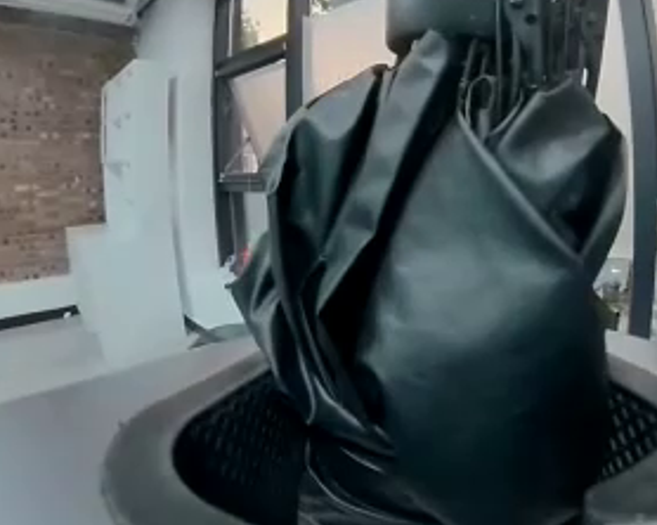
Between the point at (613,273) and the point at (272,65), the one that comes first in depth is the point at (613,273).
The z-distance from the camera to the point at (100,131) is 290.2 cm.
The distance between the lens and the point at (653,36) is 66.6 cm.
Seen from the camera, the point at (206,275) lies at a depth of 280.2 cm.
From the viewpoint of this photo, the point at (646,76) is 70.4 cm away.
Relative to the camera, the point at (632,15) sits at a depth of 66.0 cm.
